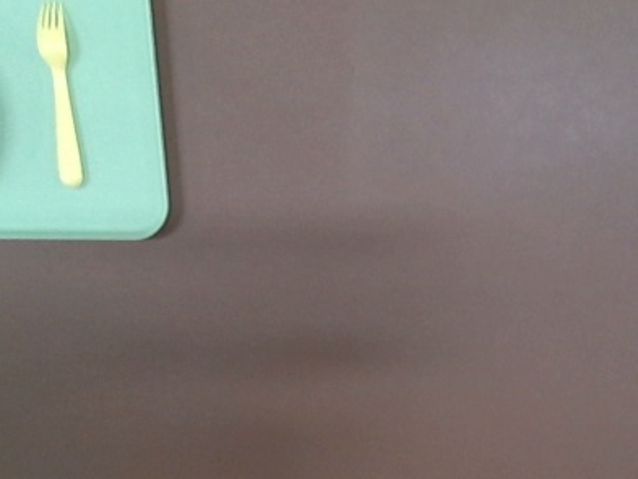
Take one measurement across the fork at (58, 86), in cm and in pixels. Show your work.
Actual size: about 15.8 cm
Edges: (48, 2), (70, 187)
Size in pixels = sqrt((70 - 48)^2 + (187 - 2)^2) = 186 px
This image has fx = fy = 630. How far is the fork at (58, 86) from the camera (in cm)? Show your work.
Depth = focal length * actual size / size in pixels = 630 * 15.8 / 186 = 53.5 cm
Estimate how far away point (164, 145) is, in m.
0.569
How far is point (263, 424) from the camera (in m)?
0.638
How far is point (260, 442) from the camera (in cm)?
64.3
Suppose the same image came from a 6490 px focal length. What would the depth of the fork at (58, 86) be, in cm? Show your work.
Depth = focal length * actual size / size in pixels = 6490 * 15.8 / 186 = 551.3 cm
